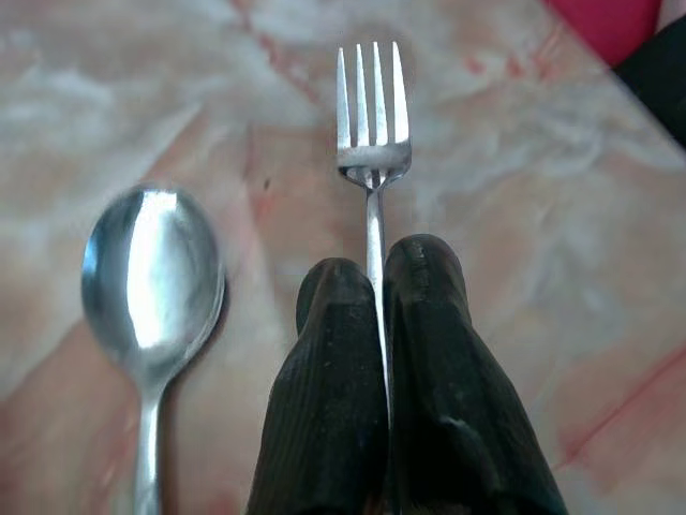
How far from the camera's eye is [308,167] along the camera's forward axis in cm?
18.2

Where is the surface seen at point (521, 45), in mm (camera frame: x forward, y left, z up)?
(256, -102, 126)

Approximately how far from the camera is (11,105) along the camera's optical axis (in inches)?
7.12

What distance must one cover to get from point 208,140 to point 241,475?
131 mm

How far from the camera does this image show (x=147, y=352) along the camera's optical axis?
124mm

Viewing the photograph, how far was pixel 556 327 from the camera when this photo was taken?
0.514ft

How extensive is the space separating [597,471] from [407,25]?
23.7 cm

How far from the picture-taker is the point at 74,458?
11.7 centimetres

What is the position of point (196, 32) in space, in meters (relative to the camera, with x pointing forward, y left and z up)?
(0.223, 0.079, 0.117)

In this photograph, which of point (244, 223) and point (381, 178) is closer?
point (381, 178)

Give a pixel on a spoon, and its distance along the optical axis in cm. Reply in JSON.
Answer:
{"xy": [152, 281], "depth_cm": 12.8}

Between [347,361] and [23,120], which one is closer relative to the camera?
[347,361]

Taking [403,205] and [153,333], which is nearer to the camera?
[153,333]

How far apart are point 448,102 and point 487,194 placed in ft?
0.198

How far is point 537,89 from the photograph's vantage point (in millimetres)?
234

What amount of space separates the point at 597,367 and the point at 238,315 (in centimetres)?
12.5

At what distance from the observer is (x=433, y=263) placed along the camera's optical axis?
3.59 inches

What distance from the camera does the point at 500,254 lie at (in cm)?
17.1
